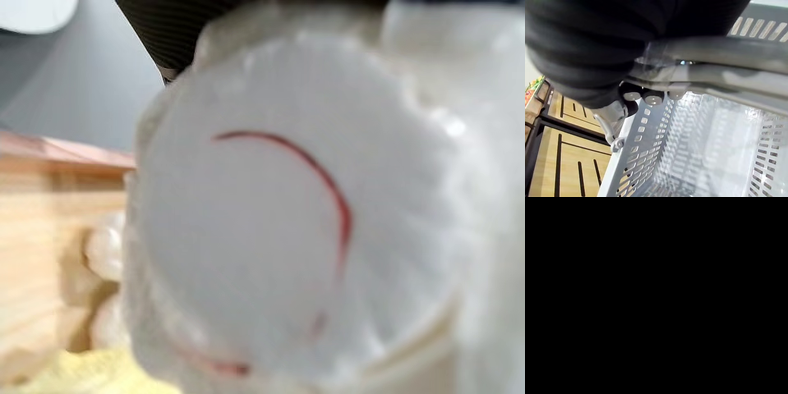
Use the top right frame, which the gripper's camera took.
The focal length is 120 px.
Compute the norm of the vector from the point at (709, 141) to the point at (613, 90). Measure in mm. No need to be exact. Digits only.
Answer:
286
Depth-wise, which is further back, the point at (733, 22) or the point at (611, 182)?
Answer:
point at (611, 182)
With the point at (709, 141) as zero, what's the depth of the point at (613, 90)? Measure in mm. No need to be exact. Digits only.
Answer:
-221
